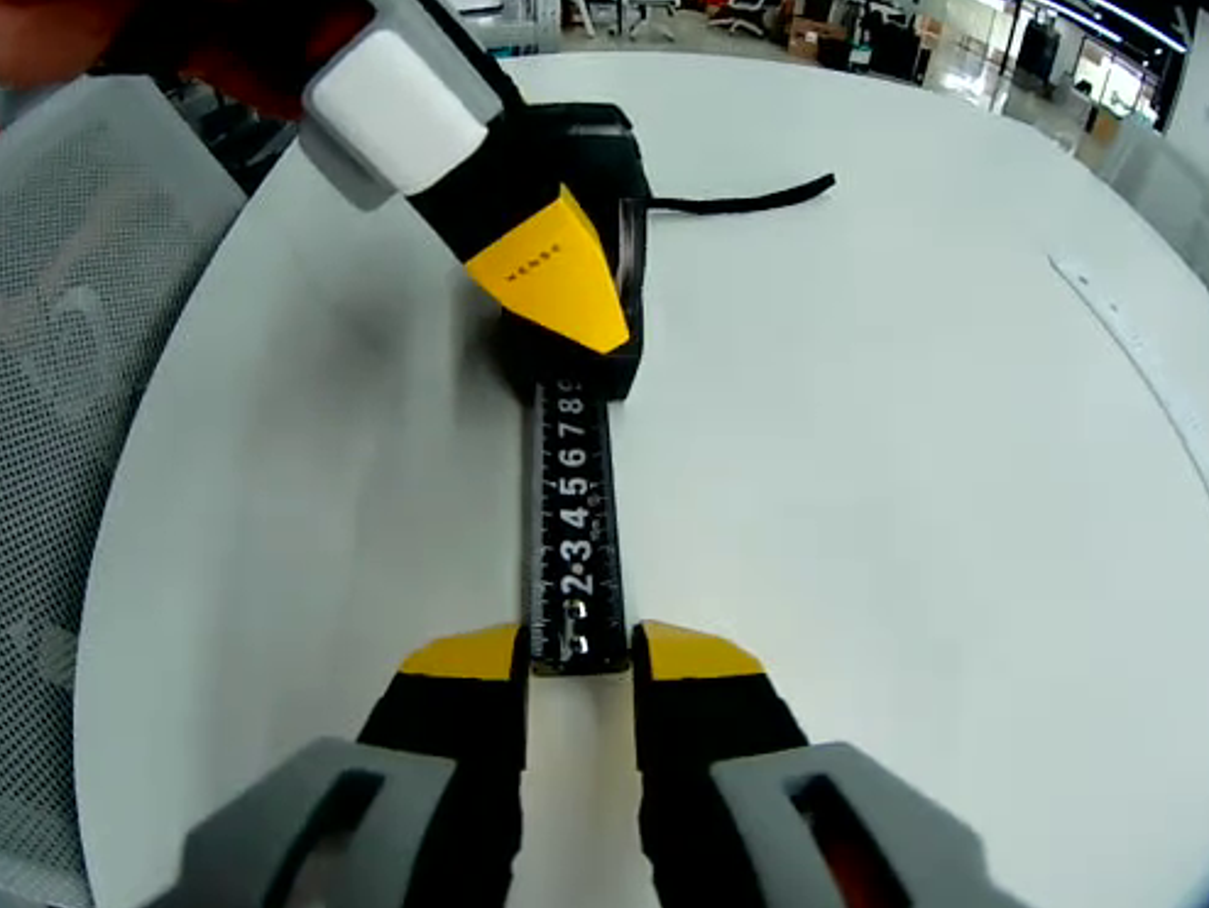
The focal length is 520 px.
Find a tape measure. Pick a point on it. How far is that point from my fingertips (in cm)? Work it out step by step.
Where the fingertips would meet: pixel (604, 620), depth ≈ 12.5 cm
Tape measure: pixel (576, 573), depth ≈ 12.4 cm
Ahead = object depth - fingertip depth = 12.4 - 12.5 = -0.1 cm
Right of the fingertips ≈ -0.7 cm
Down from the fingertips ≈ -1.4 cm
Total distance = √(ahead² + right² + down²) = √((-0.1)² + (-0.7)² + (-1.4)²) = 1.6 cm
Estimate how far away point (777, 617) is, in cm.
12.9
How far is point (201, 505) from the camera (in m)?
0.145
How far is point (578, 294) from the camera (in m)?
0.133
